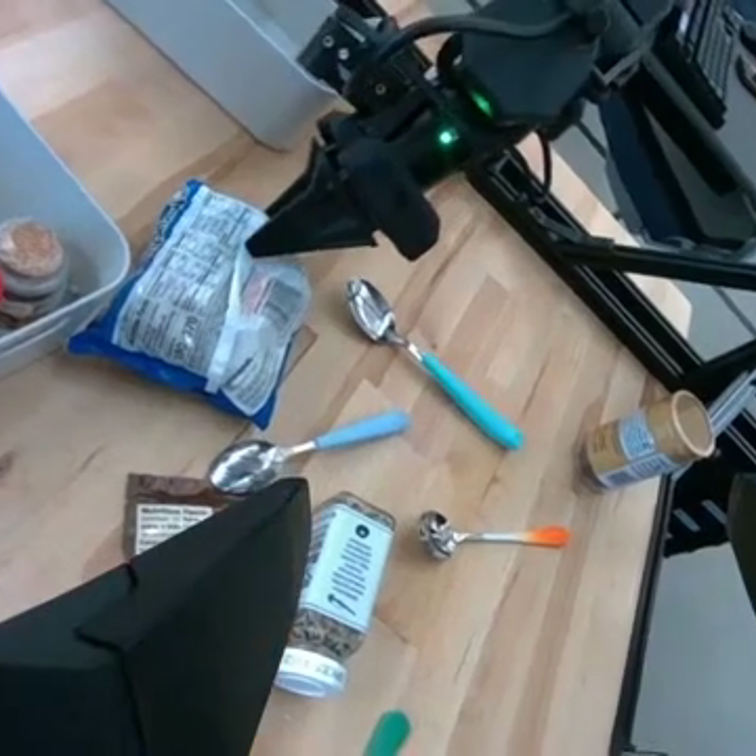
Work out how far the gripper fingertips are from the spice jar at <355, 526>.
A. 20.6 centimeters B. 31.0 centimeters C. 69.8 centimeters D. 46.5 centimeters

B

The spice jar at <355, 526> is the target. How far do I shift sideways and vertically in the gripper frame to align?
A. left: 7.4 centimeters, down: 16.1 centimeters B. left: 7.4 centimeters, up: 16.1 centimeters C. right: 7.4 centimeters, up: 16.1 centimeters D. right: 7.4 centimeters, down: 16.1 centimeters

A

